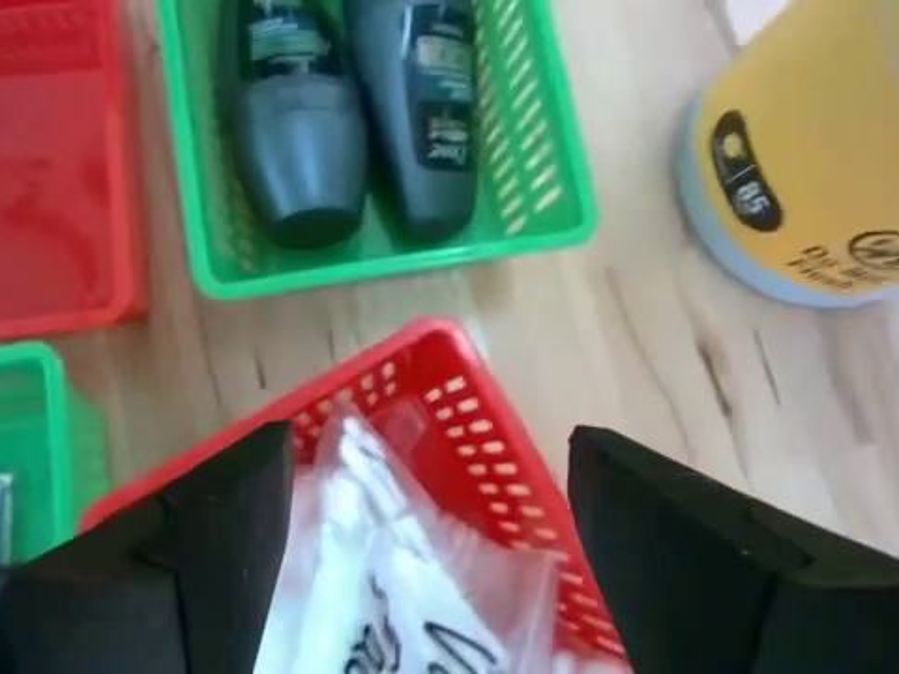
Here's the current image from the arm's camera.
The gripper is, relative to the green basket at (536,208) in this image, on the left.
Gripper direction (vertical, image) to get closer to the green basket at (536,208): up.
